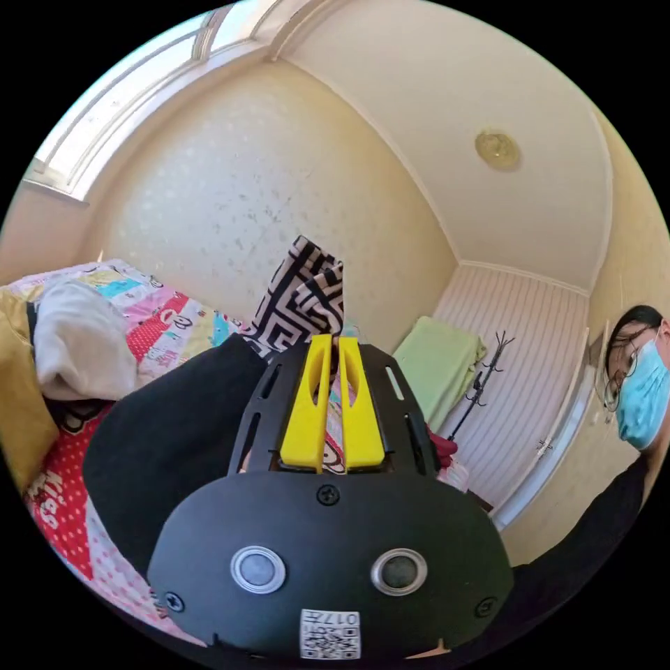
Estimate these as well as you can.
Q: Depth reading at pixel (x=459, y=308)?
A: 2.7 m
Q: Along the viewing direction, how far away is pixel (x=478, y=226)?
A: 2.1 m
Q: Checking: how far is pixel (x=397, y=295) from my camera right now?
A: 2.5 m
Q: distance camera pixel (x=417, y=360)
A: 2.5 m
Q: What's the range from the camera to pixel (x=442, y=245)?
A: 2.6 m
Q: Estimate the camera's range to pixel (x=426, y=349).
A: 2.5 m
